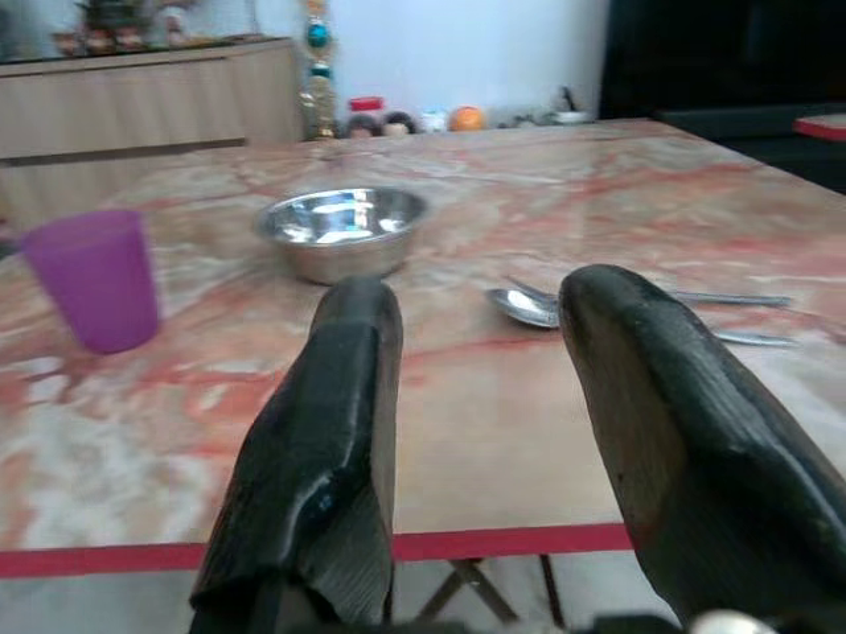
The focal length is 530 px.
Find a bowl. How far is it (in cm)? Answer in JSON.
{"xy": [343, 227], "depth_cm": 48.3}
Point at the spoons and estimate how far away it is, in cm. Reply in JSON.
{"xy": [529, 307], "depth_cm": 34.3}
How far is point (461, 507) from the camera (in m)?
0.231
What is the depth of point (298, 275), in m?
0.444
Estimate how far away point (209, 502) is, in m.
0.243
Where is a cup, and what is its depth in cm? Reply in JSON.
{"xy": [94, 278], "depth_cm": 33.0}
